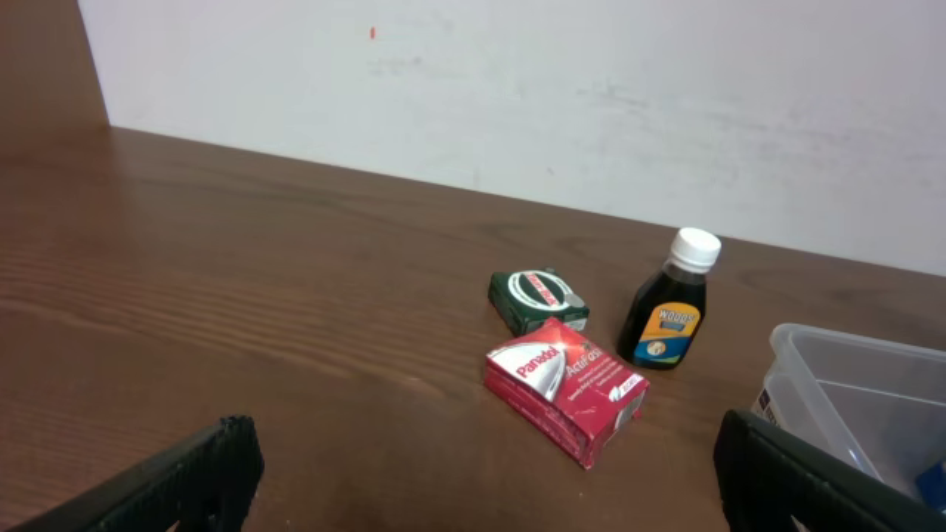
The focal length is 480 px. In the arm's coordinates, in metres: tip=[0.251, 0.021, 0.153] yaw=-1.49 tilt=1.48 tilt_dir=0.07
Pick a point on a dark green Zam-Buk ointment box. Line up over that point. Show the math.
Dark green Zam-Buk ointment box: pixel (534, 297)
Spot straight below the gripper: below the image
Gap right in the image ≈ 0.069 m
Gap up in the image ≈ 0.254 m
Image right, in the arm's axes = (cos(yaw), sin(yaw)) = (cos(-1.49), sin(-1.49)) = (0.081, -0.997)
Image up, in the arm's axes = (-sin(yaw), cos(yaw)) = (0.997, 0.081)
Move = gap right × image right + gap up × image up = 0.069 × (0.081, -0.997) + 0.254 × (0.997, 0.081) = (0.259, -0.048) m
Target = tip + move = (0.251, 0.021) + (0.259, -0.048) = (0.510, -0.027) m
Length of the move = √(0.259² + (-0.048)²) = 0.263 m
Already lined up (within 0.02 m)? 0.263 ≥ 0.02, so no
